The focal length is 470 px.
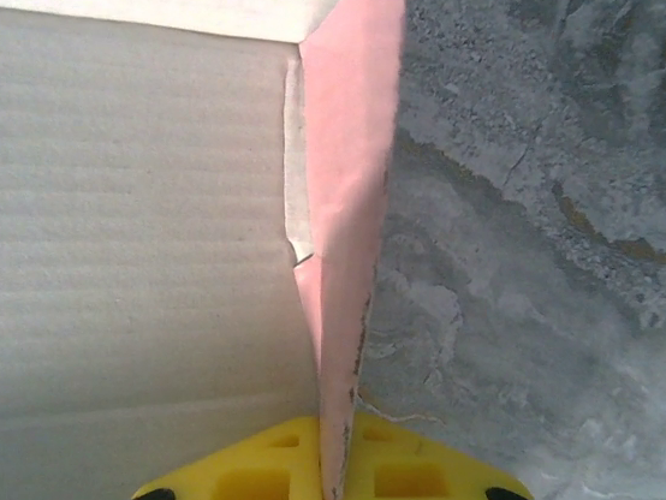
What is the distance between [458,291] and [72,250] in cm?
8.0

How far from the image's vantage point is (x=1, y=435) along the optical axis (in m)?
0.086

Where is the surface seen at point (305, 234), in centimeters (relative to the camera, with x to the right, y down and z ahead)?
(-0.6, -0.3, 9.7)

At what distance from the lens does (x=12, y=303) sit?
0.086 meters

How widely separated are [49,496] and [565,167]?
5.10 inches

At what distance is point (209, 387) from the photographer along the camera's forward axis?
94 mm

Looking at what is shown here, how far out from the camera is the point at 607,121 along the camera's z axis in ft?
0.369

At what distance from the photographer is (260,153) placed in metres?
0.096

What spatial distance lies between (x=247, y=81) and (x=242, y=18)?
12 millimetres

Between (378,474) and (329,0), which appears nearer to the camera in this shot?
(378,474)

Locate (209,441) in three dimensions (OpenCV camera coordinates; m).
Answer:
(-0.025, 0.039, 0.094)

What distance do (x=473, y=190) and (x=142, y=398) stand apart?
0.082m

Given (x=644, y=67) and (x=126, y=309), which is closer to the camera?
(x=126, y=309)

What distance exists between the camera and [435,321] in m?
0.104

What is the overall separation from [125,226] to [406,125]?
0.203 ft

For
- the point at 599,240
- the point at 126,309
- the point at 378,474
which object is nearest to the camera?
the point at 378,474

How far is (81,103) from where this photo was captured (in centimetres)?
8.9

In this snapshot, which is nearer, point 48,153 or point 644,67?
point 48,153

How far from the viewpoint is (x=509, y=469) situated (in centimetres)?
10.7

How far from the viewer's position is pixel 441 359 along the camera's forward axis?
0.340 ft

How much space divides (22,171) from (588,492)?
14.2 cm

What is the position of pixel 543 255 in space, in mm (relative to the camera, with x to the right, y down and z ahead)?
(49, 1, 109)

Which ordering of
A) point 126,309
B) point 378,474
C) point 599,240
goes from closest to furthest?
point 378,474, point 126,309, point 599,240
